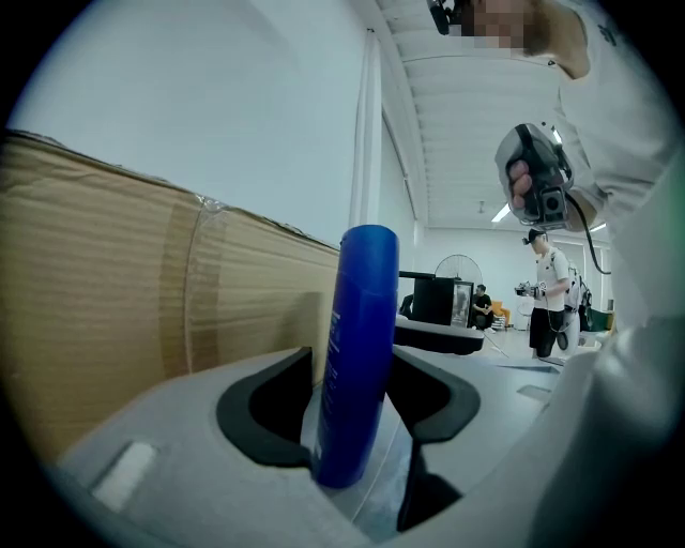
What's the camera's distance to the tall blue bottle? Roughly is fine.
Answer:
Approx. 0.08 meters
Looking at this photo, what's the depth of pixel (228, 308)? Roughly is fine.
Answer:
Approx. 0.11 meters
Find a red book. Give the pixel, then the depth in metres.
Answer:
Not visible
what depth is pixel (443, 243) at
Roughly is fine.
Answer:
Approx. 4.13 meters
